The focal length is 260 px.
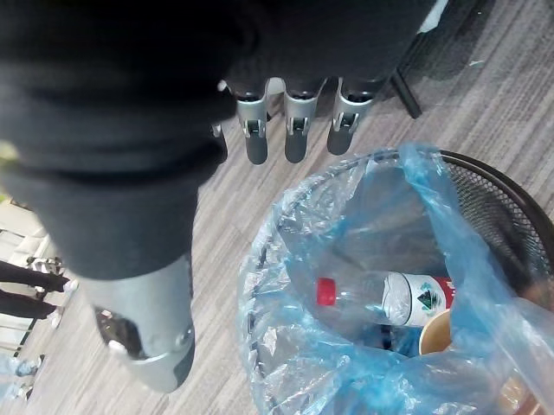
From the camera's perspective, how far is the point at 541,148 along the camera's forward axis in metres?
0.361

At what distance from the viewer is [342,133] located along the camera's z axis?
0.481 feet

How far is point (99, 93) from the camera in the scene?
36mm

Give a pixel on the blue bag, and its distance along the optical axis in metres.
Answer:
(347, 208), 0.222 metres

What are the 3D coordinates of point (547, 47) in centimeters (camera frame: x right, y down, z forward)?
(44.7, -26.9, 40.5)

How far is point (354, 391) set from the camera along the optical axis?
17.5 centimetres

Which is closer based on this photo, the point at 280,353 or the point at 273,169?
the point at 280,353

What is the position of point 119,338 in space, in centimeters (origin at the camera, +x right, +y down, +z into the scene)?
(-4.3, 3.6, 7.6)

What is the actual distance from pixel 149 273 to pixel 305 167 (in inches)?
28.73

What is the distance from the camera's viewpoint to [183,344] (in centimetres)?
9.0

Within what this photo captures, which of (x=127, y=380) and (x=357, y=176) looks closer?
(x=357, y=176)

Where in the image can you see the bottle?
(385, 297)

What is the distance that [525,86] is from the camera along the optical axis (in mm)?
410

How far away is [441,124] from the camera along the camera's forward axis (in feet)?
1.611

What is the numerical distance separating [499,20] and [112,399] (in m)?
1.625

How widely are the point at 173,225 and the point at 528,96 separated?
1.889 ft

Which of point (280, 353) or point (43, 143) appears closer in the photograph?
point (43, 143)

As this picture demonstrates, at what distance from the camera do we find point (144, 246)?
5.8 cm

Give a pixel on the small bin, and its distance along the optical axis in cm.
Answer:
[507, 208], 20.2 cm

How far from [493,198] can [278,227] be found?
17.4 cm
